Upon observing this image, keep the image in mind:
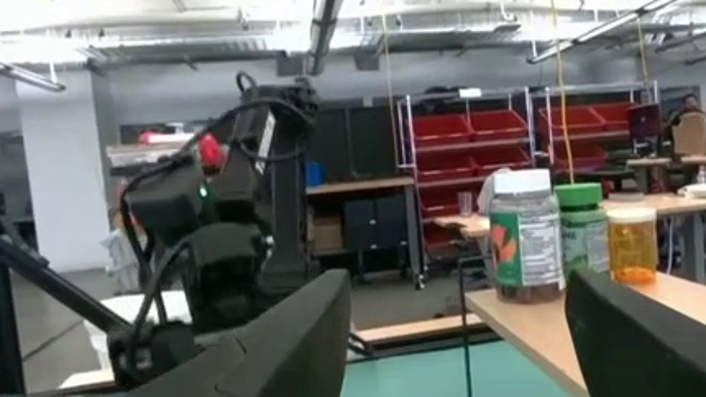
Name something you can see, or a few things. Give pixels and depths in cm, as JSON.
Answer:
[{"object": "green-and-orange label", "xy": [524, 235], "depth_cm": 44.3}]

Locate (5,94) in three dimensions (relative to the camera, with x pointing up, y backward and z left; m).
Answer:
(1.026, -5.538, 3.392)

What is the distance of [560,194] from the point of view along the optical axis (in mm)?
468

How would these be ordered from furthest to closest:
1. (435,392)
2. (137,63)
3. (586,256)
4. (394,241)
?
1. (137,63)
2. (394,241)
3. (435,392)
4. (586,256)

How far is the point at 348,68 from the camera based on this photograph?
518.4 cm

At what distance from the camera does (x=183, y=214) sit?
46.0 centimetres

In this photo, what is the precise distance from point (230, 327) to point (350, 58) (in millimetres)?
4966

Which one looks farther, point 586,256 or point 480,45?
point 480,45

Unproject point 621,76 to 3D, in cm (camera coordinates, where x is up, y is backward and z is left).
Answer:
(121.3, -499.2, -265.6)

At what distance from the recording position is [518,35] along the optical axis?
4.99 metres

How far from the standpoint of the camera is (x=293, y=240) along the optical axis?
27.86 inches

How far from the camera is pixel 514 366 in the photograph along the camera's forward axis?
0.67 m

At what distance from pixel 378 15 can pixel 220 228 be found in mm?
4768

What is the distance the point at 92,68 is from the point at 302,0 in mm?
2341

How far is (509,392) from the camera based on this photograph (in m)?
0.60

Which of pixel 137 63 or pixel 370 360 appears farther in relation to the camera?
pixel 137 63

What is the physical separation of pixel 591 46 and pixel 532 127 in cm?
127.6

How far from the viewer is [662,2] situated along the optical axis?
15.364 feet
